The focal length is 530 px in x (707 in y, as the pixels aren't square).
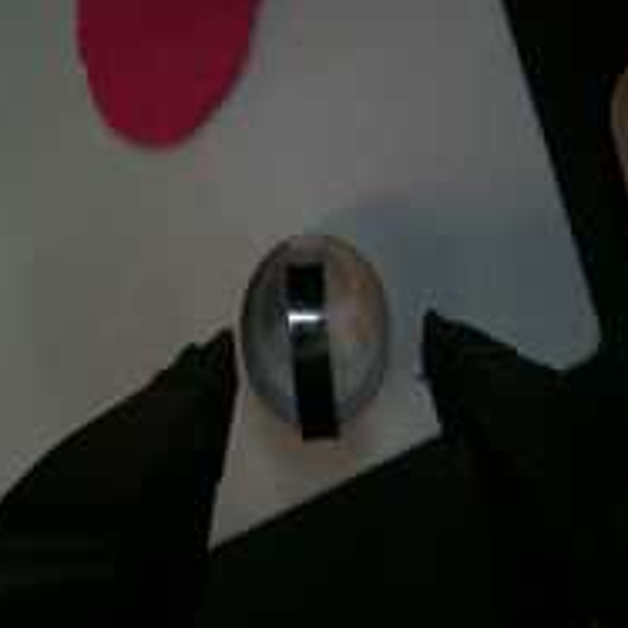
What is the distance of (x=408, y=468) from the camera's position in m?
0.23

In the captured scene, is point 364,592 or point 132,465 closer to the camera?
point 132,465

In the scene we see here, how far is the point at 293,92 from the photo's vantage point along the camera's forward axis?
0.22 meters

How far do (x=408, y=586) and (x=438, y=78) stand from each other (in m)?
0.16

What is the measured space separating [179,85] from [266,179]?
0.05 m

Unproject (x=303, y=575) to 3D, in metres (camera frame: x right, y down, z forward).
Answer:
(-0.004, 0.086, 0.232)

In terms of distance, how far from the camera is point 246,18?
21.4 centimetres

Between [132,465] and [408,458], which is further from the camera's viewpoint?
[408,458]

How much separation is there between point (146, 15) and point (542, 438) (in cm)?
20.1

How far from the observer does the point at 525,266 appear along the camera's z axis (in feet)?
0.72

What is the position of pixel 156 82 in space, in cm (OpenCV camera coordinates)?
(-6.7, -7.3, 21.7)

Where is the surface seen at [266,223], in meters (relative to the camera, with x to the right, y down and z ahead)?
(-0.020, -0.029, 0.222)

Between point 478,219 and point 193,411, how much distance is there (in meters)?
0.15

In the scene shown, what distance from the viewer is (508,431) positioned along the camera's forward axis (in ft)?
0.33

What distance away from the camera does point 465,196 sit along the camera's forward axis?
0.22m

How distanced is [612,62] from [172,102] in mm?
185

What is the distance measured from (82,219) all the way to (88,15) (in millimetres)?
66

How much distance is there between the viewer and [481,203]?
0.719ft

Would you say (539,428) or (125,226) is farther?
(125,226)

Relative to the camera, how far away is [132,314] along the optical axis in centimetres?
22.5

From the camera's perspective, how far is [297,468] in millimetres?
226
